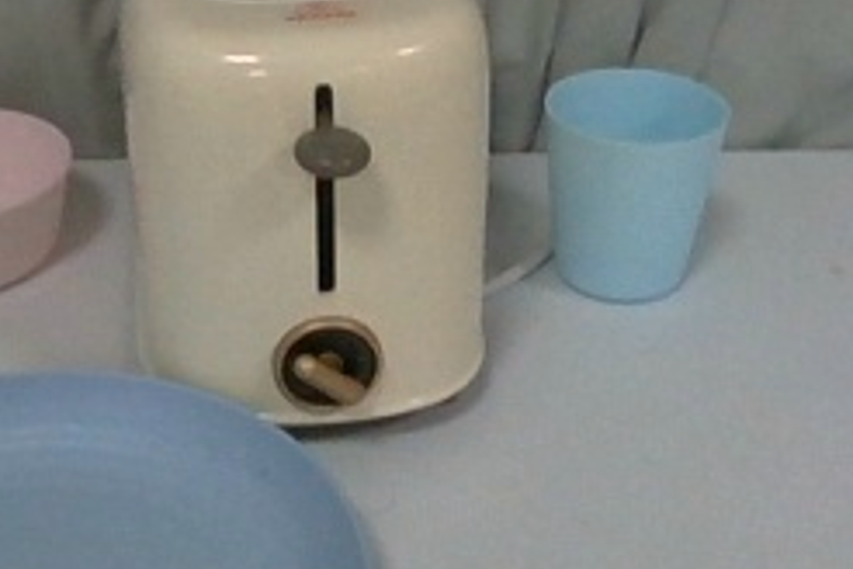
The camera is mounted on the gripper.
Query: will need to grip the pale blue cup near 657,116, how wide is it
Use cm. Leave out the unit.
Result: 6.5
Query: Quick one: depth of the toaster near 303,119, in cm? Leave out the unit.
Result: 45.2
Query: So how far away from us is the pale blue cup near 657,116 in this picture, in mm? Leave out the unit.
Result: 609
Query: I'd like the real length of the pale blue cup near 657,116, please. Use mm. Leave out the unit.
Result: 102
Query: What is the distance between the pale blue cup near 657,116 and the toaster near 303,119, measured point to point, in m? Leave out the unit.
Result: 0.226
